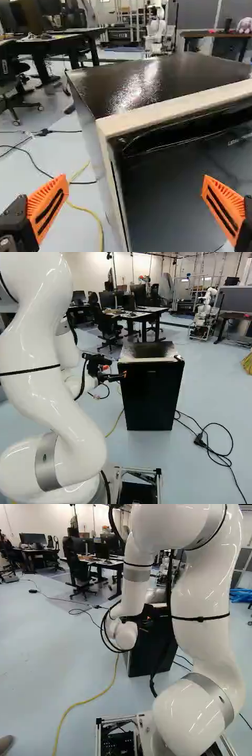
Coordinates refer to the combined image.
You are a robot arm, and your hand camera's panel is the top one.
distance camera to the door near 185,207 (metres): 0.341
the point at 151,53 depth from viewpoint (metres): 3.024
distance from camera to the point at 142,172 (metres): 0.235
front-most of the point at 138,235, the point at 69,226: point at 138,235
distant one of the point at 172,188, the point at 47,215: point at 172,188
